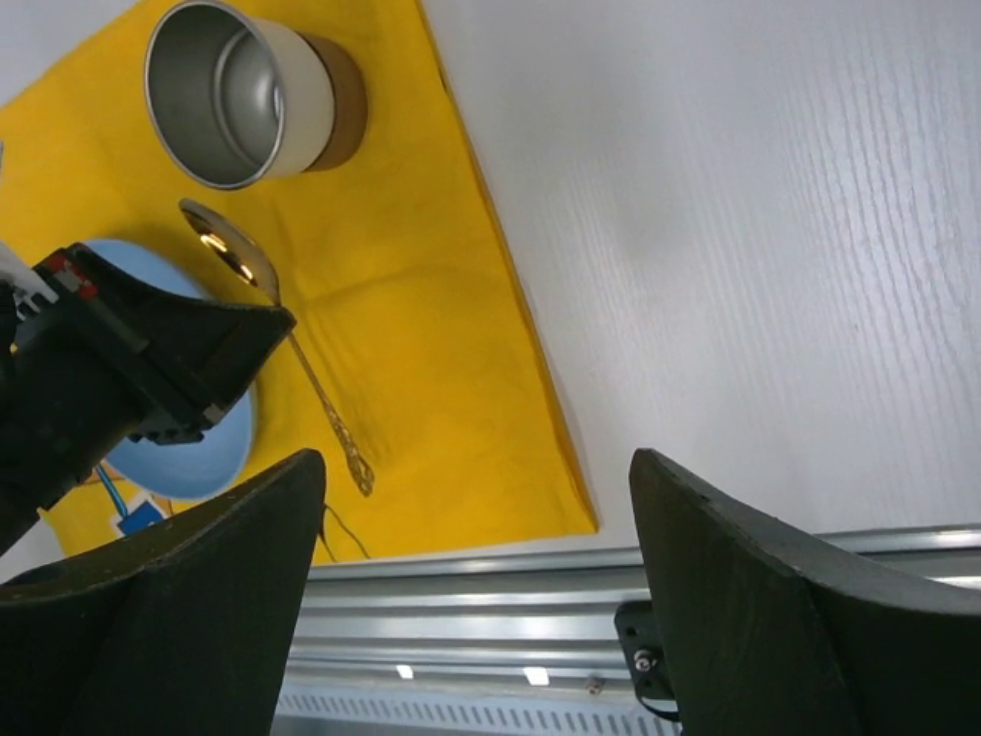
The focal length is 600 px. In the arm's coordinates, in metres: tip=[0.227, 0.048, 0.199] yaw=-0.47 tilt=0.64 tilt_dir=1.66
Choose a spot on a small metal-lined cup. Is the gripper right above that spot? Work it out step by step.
Small metal-lined cup: pixel (253, 100)
Where the gripper would land: (611, 300)
Error right in the image ≈ -0.188 m
Error up in the image ≈ 0.098 m
Image right, in the arm's axes = (cos(yaw), sin(yaw)) = (cos(-0.47), sin(-0.47)) = (0.892, -0.453)
Image up, in the arm's axes = (-sin(yaw), cos(yaw)) = (0.453, 0.892)
Move = error right * image right + error up * image up = -0.188 * (0.892, -0.453) + 0.098 * (0.453, 0.892) = (-0.123, 0.173) m
Target = tip + move = (0.227, 0.048) + (-0.123, 0.173) = (0.104, 0.221) m
Length of the move = sqrt((-0.123)^2 + 0.173^2) = 0.212 m
Lined up (within 0.02 m)? 0.212 >= 0.02, so no
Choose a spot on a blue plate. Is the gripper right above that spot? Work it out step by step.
Blue plate: pixel (195, 471)
Where the gripper would land: (611, 300)
Error right in the image ≈ -0.306 m
Error up in the image ≈ -0.160 m
Image right, in the arm's axes = (cos(yaw), sin(yaw)) = (cos(-0.47), sin(-0.47)) = (0.892, -0.453)
Image up, in the arm's axes = (-sin(yaw), cos(yaw)) = (0.453, 0.892)
Move = error right * image right + error up * image up = -0.306 * (0.892, -0.453) + (-0.160) * (0.453, 0.892) = (-0.345, -0.004) m
Target = tip + move = (0.227, 0.048) + (-0.345, -0.004) = (-0.118, 0.044) m
Length of the move = sqrt((-0.345)^2 + (-0.004)^2) = 0.345 m
Lined up (within 0.02 m)? 0.345 >= 0.02, so no
